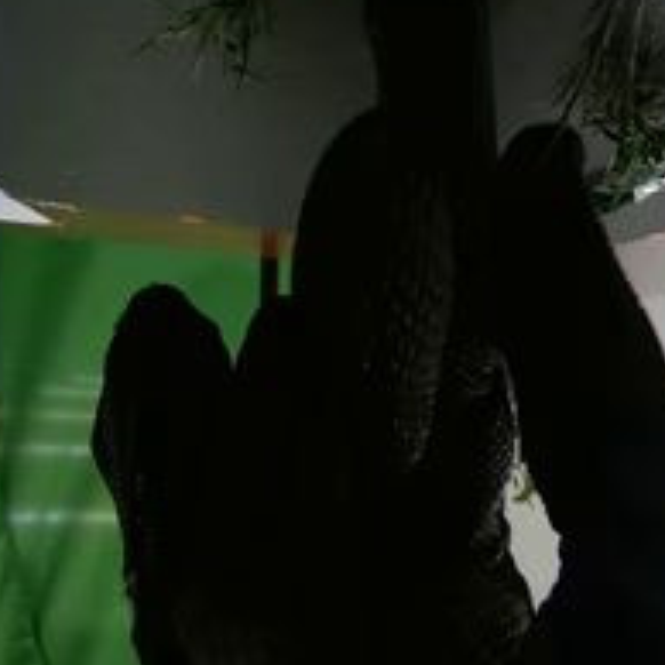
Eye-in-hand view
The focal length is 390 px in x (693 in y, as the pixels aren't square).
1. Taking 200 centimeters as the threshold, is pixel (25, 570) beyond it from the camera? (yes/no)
No.
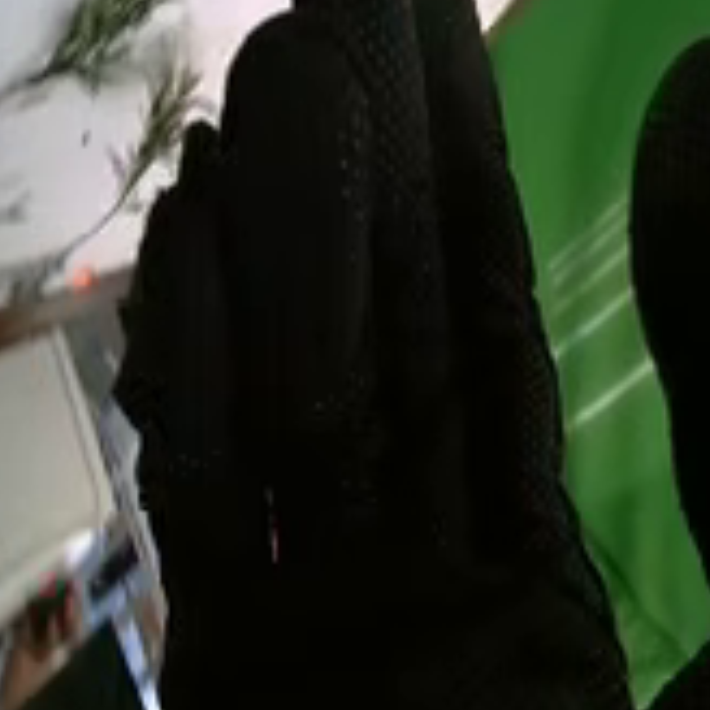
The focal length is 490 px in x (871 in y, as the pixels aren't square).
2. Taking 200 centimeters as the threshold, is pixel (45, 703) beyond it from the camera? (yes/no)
No.
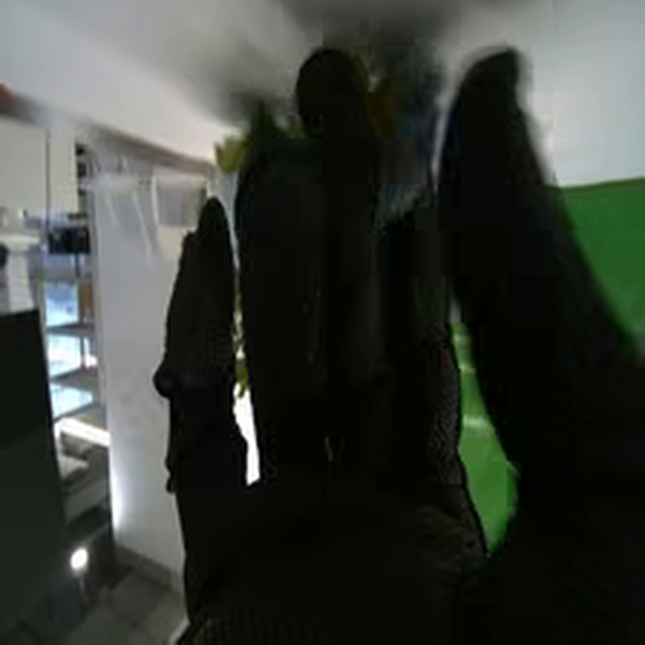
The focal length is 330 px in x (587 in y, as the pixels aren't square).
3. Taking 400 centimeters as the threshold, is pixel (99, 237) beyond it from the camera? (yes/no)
No.
